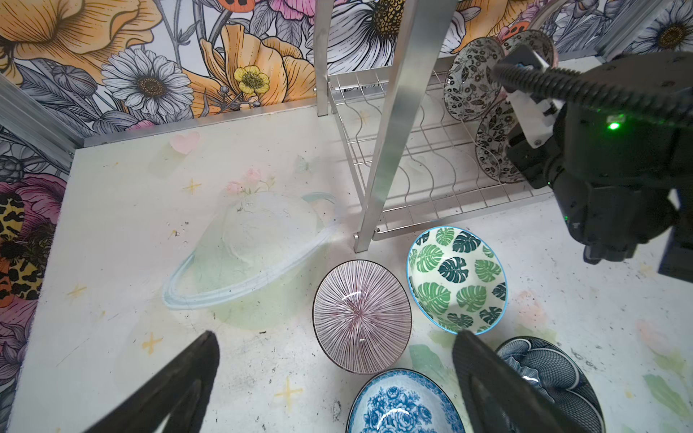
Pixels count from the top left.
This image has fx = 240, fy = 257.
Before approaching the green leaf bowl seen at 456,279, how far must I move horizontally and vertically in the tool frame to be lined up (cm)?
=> 17.0 cm right, 14.8 cm down
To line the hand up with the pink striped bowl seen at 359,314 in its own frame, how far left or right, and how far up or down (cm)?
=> 3.1 cm right, 17.1 cm down
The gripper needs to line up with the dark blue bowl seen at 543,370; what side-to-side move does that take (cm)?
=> 23.5 cm right
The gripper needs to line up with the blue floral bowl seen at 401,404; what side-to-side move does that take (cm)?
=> 7.6 cm right
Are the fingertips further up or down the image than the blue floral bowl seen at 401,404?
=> up
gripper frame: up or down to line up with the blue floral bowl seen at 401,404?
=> down
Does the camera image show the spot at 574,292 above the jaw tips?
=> yes
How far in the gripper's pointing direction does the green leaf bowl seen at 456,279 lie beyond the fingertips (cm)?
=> 20.1 cm
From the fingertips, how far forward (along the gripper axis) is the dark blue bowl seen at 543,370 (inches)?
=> 4.1 in
